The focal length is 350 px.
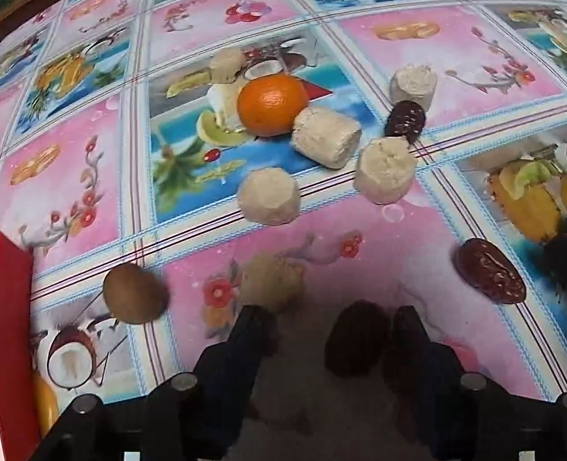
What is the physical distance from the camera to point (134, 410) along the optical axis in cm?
7.7

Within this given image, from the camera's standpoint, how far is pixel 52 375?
13.3cm

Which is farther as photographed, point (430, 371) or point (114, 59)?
point (114, 59)

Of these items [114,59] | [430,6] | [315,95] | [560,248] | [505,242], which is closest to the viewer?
[560,248]

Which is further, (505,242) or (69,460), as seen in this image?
(505,242)

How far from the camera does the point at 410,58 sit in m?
0.200

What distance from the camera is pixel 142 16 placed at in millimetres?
303

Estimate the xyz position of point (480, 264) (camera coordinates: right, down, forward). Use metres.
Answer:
(0.073, 0.013, 0.116)

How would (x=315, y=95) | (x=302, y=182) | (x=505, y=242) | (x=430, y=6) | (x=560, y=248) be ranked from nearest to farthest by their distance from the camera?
(x=560, y=248) → (x=505, y=242) → (x=302, y=182) → (x=315, y=95) → (x=430, y=6)

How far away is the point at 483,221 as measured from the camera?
0.453 ft

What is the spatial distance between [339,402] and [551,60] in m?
0.277

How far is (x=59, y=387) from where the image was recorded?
13.0 cm

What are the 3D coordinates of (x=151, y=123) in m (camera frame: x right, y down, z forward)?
(-0.084, -0.065, 0.204)

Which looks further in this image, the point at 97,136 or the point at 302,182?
the point at 97,136

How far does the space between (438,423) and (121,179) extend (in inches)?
7.38

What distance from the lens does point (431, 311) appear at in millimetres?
124

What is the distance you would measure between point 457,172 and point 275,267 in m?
0.098

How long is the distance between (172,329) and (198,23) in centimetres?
25.6

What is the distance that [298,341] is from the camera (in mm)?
127

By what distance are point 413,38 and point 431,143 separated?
10.6 cm

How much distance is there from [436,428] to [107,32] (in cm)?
41.3

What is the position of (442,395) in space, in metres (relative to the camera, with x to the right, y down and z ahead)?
(0.037, 0.040, 0.071)

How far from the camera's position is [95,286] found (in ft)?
0.502
